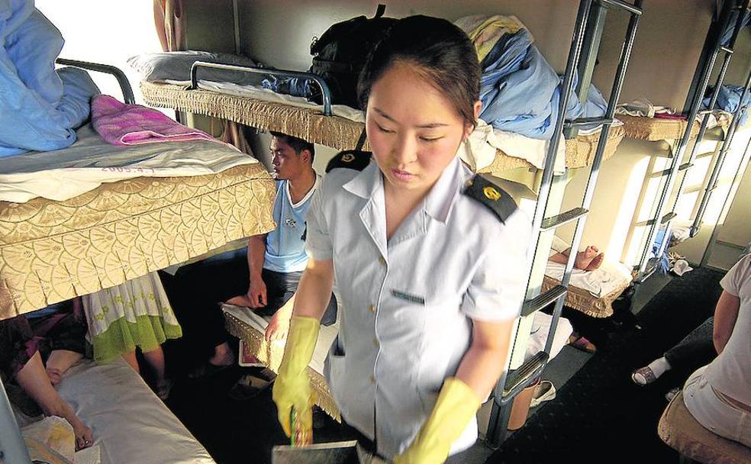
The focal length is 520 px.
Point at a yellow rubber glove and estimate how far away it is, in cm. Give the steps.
Location: (296, 377)
Opposite edges: (301, 316), (301, 443)
Size in the image = 443 - 316 = 127 px
Real size ≈ 26.6 cm
Depth = focal length × real size / size in the image = 520 × 26.6 / 127 = 108.9 cm
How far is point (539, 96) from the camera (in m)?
1.498
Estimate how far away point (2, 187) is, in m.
0.866
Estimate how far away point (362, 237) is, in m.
0.991
